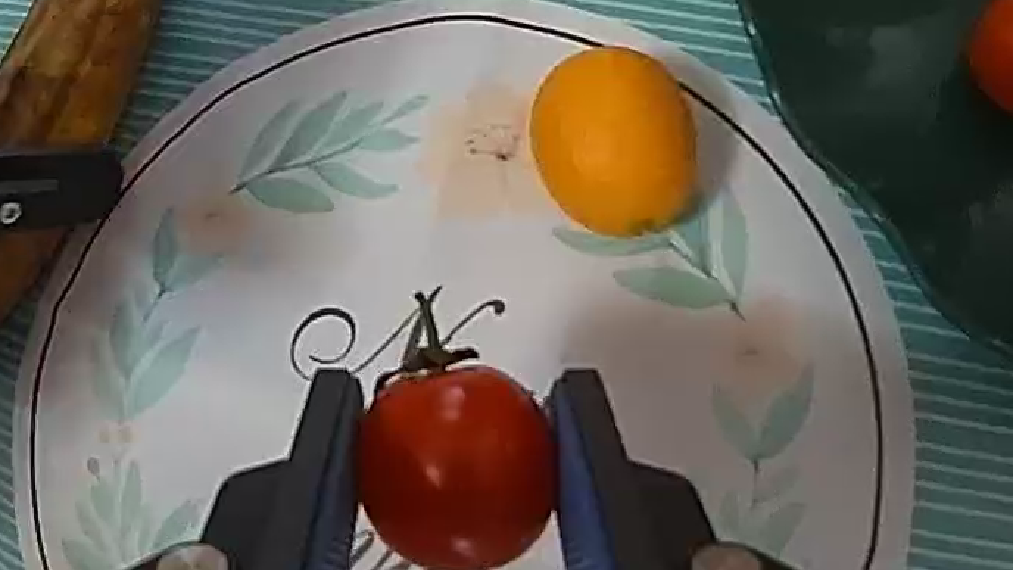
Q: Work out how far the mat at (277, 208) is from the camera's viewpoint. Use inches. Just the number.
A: 8.0
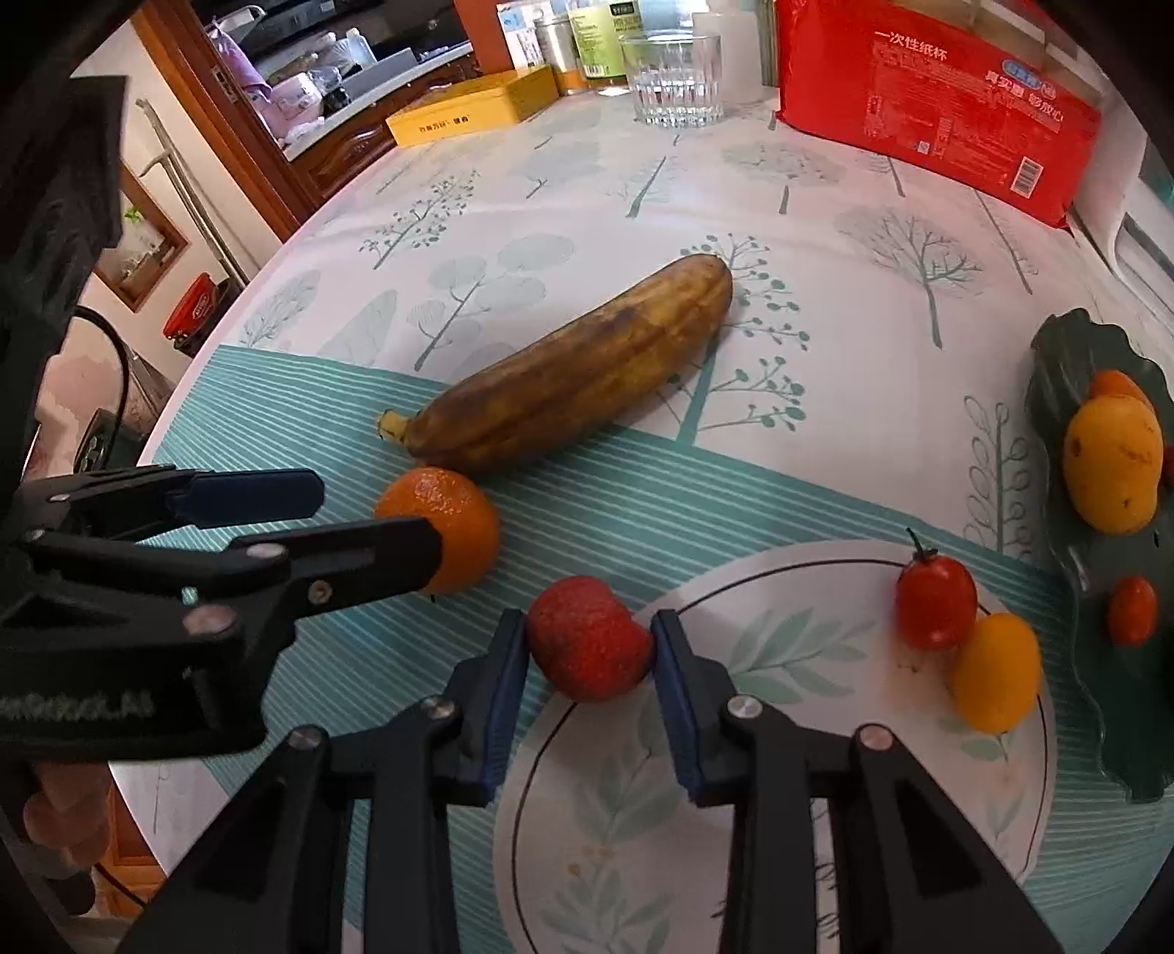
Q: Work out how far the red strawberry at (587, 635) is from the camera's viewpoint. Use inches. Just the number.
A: 4.0
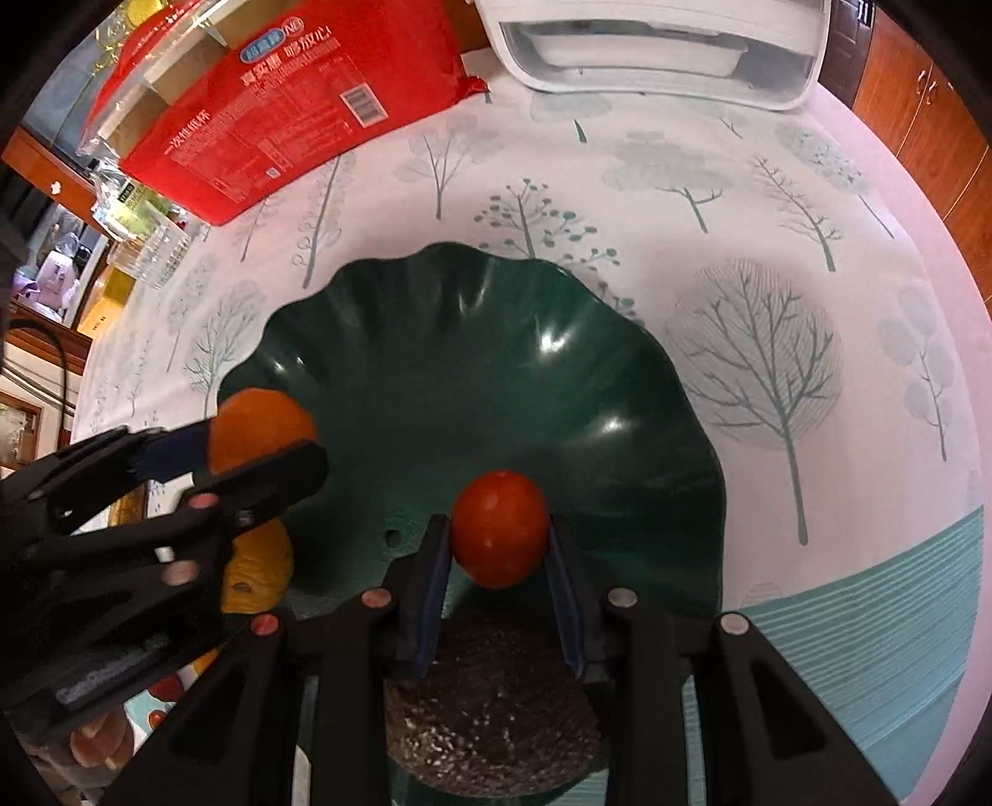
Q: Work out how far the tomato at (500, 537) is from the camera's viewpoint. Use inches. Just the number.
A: 4.1
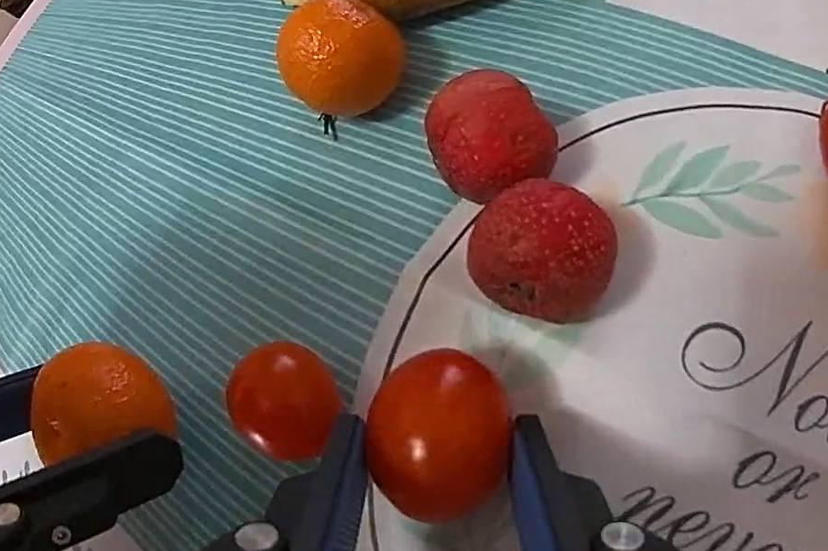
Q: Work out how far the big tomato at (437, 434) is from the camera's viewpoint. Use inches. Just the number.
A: 4.2
